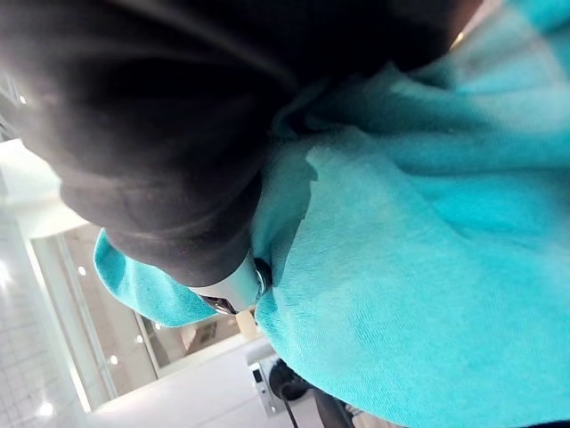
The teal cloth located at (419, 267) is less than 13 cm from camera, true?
yes

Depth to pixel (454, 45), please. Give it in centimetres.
Roughly 7.6 cm.

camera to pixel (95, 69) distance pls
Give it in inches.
About 1.5 in.

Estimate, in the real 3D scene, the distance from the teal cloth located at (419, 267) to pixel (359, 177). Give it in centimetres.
Just about 3.2 cm.

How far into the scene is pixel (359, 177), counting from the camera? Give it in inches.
It's roughly 2.9 in from the lens.

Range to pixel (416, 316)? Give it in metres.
0.084 m from the camera.

